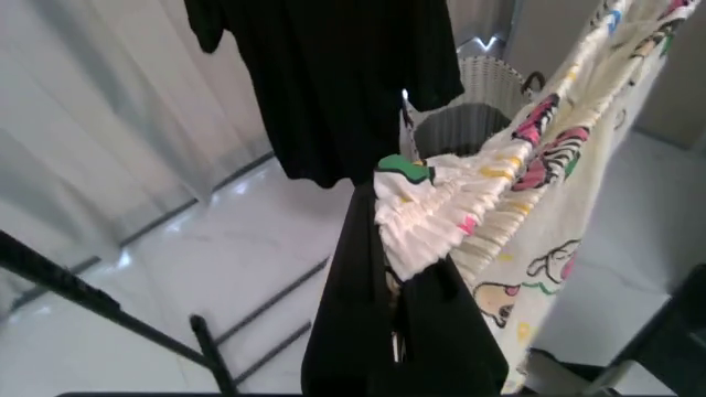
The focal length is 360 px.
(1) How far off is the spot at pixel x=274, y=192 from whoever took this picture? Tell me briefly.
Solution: The spot at pixel x=274, y=192 sits about 144.9 cm away.
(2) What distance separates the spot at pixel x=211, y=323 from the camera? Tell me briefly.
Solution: Around 113.6 cm.
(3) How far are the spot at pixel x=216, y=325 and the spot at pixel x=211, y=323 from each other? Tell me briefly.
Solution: I'd say 2.3 cm.
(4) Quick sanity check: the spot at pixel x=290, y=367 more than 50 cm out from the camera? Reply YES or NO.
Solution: YES
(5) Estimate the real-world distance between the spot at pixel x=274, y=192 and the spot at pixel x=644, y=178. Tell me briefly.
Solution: They're about 132.7 cm apart.
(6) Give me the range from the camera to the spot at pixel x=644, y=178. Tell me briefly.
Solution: The spot at pixel x=644, y=178 sits about 119.7 cm away.
